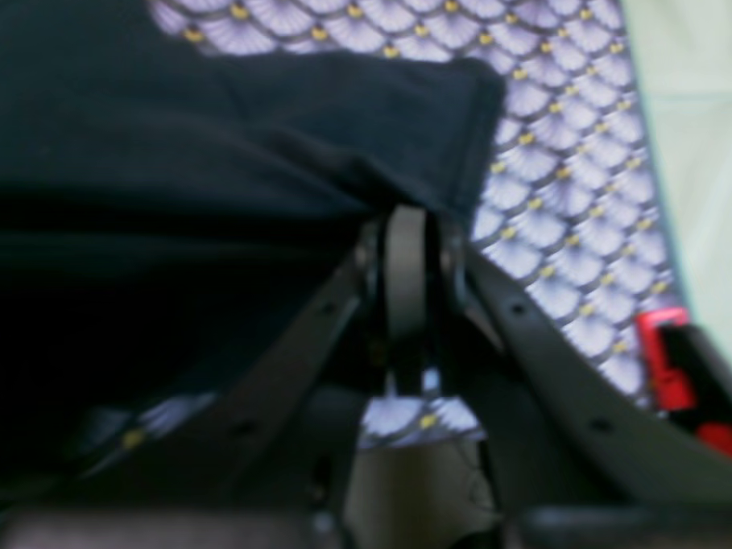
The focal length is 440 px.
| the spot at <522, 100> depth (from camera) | 252 millimeters |
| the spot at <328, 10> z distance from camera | 238 millimeters |
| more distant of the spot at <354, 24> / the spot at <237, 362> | the spot at <354, 24> |
